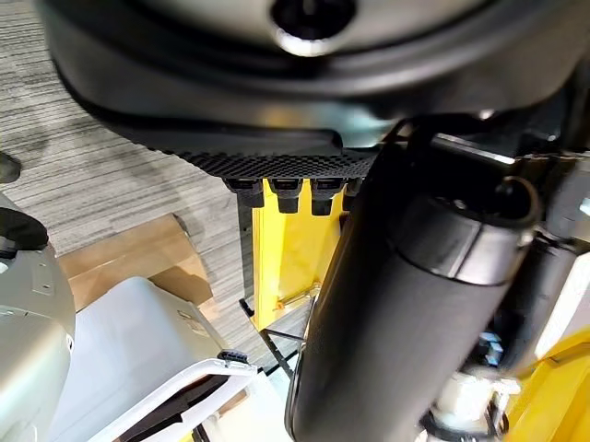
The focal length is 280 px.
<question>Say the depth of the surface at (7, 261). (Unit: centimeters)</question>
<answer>Roughly 27 centimeters</answer>
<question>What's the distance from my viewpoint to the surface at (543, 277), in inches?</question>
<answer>Roughly 6 inches</answer>
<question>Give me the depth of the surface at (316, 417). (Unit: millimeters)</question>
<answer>Roughly 79 millimeters</answer>
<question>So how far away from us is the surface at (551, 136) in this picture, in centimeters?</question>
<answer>Roughly 9 centimeters</answer>
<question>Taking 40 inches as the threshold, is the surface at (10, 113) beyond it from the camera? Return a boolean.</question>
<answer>False</answer>
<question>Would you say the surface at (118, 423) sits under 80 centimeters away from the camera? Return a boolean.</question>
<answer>True</answer>
